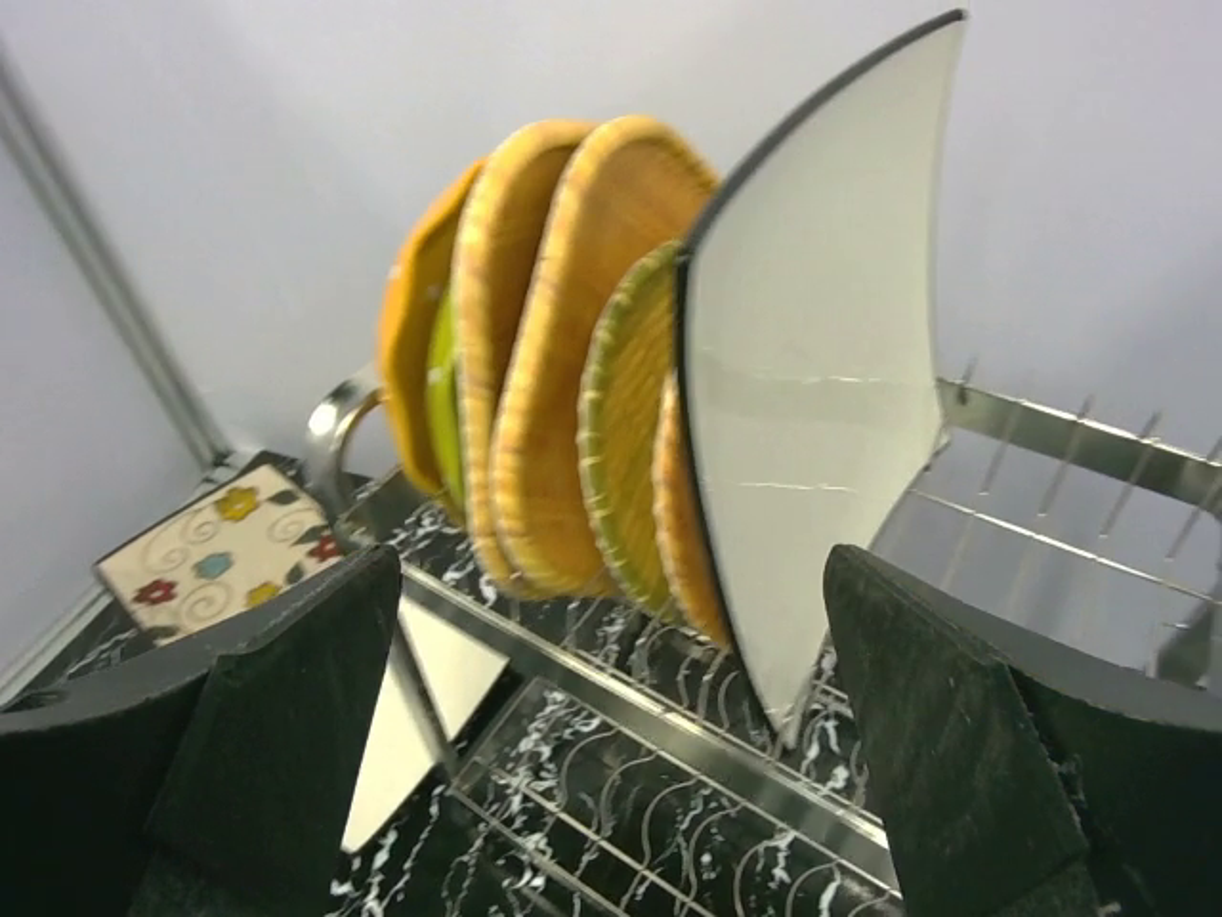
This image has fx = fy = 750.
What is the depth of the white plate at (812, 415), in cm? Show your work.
True size: about 23.0 cm
Opposite edges: (787, 744), (825, 86)
Size in the image = sqrt((825 - 787)^2 + (744 - 86)^2) = 659 px
Distance from the camera = focal length * true size / size in the image = 750 * 23.0 / 659 = 26.2 cm
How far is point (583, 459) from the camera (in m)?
0.281
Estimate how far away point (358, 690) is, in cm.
12.5
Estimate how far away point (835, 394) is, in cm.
29.5
